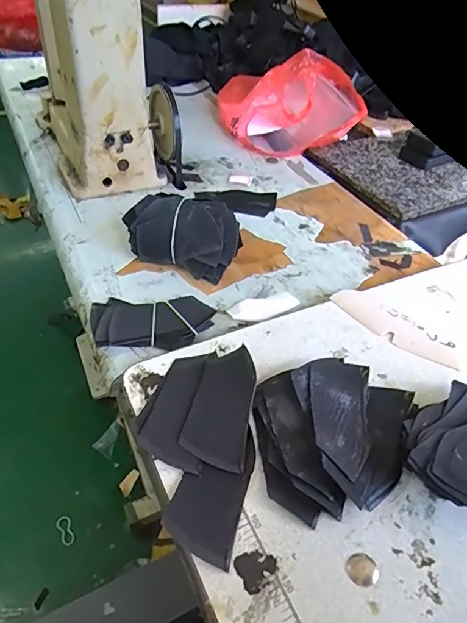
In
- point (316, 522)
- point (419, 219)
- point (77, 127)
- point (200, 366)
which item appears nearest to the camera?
point (316, 522)

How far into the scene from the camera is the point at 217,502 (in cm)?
37.1

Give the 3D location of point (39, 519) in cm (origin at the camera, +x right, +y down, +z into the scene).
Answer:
(-46.6, 50.1, 105.8)

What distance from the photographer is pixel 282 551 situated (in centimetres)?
35.1

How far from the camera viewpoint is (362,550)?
1.172 ft

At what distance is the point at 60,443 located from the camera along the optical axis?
3.921ft

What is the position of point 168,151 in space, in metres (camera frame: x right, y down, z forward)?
(-0.115, -0.283, 0.777)

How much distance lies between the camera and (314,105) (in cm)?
93.7

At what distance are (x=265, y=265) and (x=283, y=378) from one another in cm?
23.0

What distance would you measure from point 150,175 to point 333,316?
0.42 metres

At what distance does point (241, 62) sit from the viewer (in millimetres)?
1333

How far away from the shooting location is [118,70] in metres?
0.64

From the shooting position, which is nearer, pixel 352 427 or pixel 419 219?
pixel 352 427

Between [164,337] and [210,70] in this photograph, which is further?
[210,70]

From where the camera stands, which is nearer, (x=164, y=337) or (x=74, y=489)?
(x=164, y=337)

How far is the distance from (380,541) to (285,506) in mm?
83

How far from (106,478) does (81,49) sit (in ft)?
3.17

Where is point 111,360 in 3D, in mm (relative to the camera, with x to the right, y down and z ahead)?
(-137, 55, 496)

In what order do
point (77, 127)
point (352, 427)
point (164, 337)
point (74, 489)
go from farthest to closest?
point (74, 489)
point (77, 127)
point (164, 337)
point (352, 427)

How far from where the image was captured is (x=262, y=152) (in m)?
0.90

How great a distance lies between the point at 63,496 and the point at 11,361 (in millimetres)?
491

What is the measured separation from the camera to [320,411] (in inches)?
16.26

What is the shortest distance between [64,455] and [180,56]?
3.605ft
